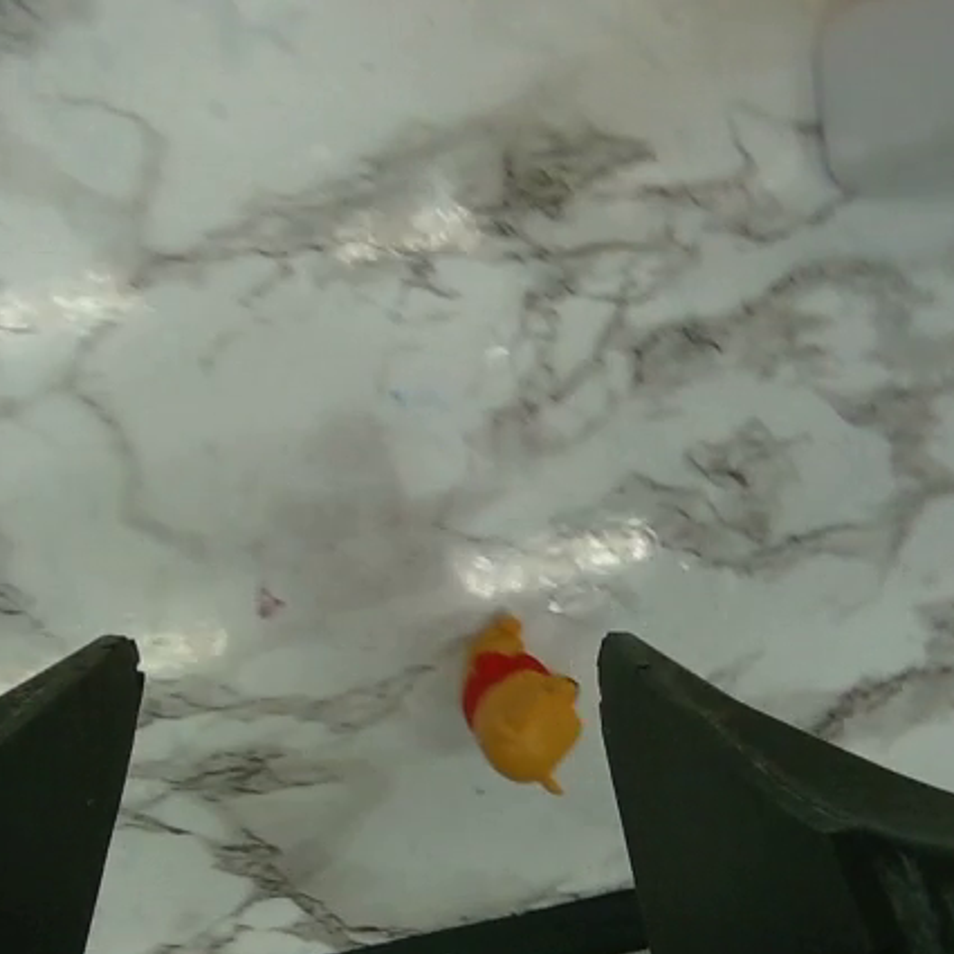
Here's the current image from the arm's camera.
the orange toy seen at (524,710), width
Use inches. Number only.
1.0
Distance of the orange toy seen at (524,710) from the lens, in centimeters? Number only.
20.5
